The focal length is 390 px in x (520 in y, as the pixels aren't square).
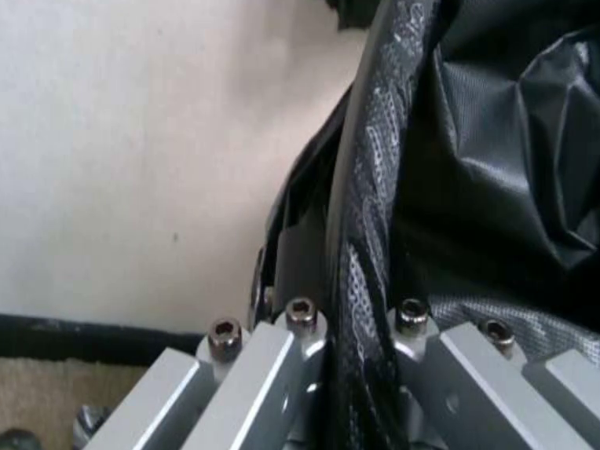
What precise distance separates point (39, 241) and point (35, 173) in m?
0.064

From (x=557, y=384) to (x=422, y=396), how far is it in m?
0.029

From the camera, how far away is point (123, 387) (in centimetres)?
45.7

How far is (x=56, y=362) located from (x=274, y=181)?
1.031ft

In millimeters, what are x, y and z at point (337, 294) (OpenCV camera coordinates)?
(10, 14, 100)

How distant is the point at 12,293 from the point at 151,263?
0.493ft

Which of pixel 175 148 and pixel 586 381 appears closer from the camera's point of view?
pixel 586 381

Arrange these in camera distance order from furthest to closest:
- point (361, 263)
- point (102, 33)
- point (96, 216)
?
point (96, 216)
point (102, 33)
point (361, 263)

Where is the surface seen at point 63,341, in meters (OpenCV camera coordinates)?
(-0.271, 0.100, 0.439)

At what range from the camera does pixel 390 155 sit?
4.16 inches

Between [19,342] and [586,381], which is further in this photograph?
[19,342]

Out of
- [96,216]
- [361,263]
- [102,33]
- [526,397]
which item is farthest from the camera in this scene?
[96,216]

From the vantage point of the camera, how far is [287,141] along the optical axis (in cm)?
34.3

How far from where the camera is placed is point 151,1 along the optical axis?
0.883 ft

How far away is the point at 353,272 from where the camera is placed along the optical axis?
0.328ft

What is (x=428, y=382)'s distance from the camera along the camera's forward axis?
92mm

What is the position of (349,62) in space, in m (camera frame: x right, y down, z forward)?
(0.040, -0.099, 0.311)

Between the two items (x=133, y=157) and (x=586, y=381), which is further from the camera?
(x=133, y=157)

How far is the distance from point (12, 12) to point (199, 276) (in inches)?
9.34

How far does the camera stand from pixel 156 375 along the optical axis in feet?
0.277

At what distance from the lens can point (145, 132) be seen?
1.056 feet

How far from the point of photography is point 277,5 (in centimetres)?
28.1

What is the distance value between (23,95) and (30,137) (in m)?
0.029
